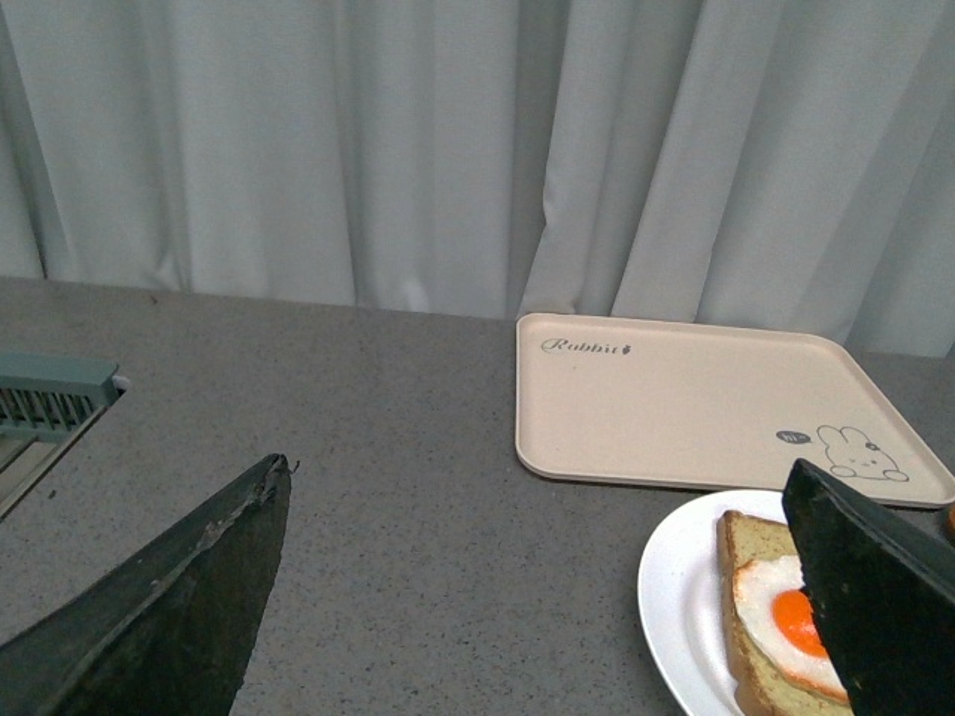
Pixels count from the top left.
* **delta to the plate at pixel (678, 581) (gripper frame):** right: 12.3 cm / down: 24.5 cm / forward: 18.8 cm
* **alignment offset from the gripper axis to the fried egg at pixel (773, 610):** right: 17.1 cm / down: 23.7 cm
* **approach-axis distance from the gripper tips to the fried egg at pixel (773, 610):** 15.8 cm
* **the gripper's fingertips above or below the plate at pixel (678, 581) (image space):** above
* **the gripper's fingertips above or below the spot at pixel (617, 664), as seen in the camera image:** above
